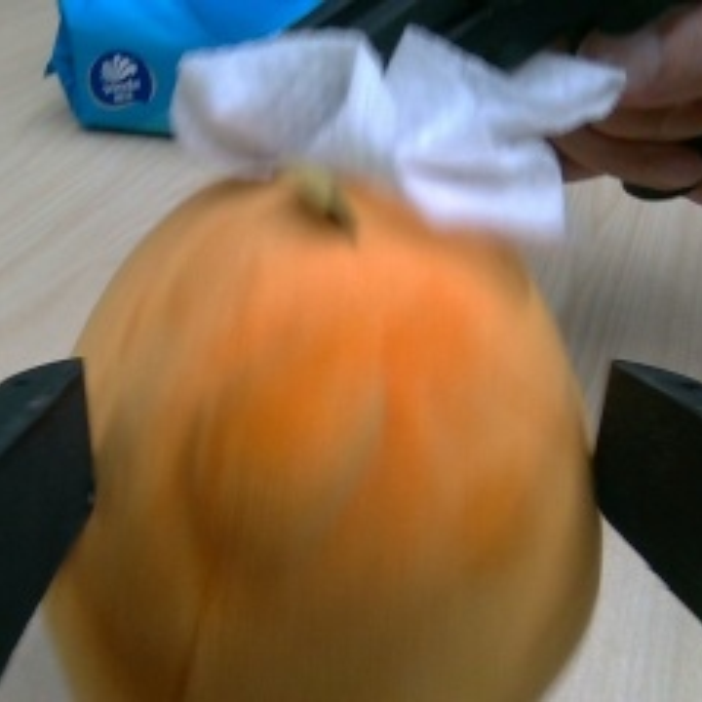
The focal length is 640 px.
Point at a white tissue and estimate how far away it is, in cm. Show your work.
Pixel: (434, 124)
Endpoints: (180, 81), (551, 150)
Size in the image = √((551 - 180)² + (150 - 81)²) = 377 px
Physical size ≈ 6.9 cm
Depth = focal length × physical size / size in the image = 640 × 6.9 / 377 = 11.7 cm
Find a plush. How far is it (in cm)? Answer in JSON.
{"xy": [334, 551], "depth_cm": 9.1}
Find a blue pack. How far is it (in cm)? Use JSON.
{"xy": [124, 39], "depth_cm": 30.9}
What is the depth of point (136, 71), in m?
0.32
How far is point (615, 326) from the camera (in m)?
0.25
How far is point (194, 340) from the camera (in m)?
0.10
